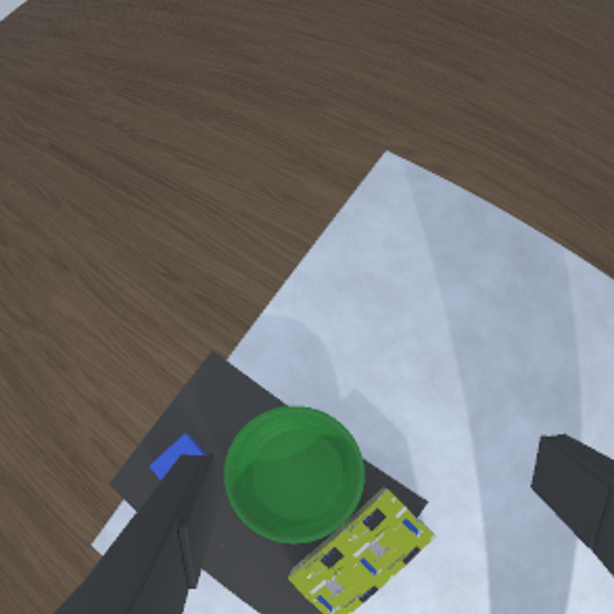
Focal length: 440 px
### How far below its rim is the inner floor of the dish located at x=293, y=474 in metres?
about 0.045 m

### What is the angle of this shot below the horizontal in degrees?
about 68 deg

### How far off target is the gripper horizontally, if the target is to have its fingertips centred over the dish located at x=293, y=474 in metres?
about 0.056 m

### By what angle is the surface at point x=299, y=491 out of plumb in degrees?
about 90 deg

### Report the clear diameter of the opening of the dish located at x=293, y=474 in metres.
about 0.136 m

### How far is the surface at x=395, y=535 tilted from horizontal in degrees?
about 0 deg

